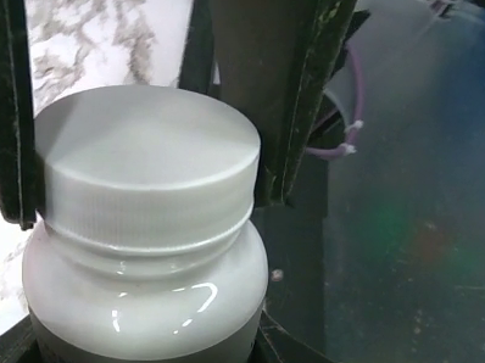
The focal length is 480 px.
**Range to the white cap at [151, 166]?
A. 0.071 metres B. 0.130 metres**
A.

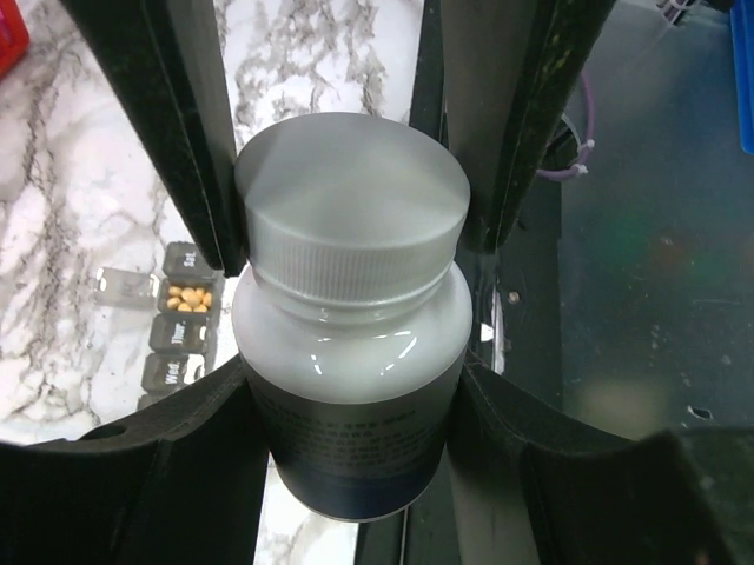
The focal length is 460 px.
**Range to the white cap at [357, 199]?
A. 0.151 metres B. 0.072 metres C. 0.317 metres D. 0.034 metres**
B.

